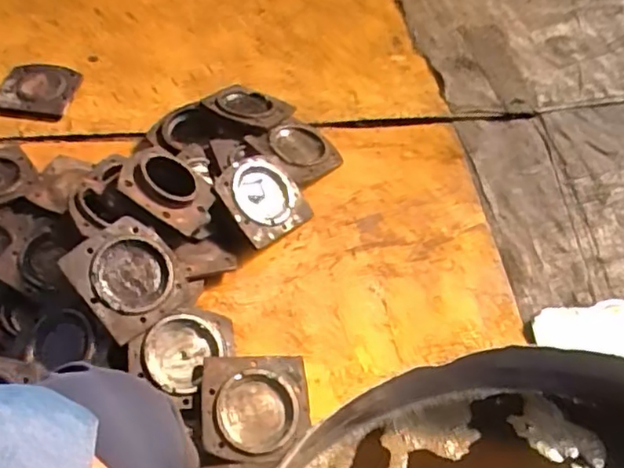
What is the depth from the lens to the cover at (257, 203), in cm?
120.4
